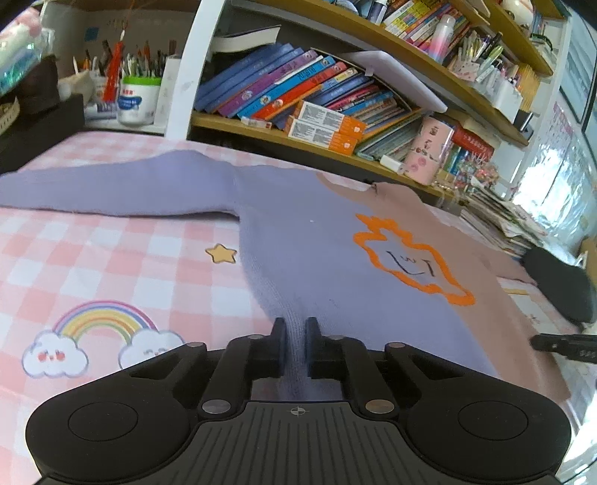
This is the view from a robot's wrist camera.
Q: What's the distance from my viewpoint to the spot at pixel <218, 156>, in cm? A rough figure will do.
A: 41
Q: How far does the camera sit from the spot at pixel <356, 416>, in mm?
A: 56
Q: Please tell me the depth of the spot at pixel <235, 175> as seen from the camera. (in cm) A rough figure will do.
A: 32
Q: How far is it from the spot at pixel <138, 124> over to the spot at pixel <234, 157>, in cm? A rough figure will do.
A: 24
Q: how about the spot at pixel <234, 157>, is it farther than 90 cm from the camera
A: No.
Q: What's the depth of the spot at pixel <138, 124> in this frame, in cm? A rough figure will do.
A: 44
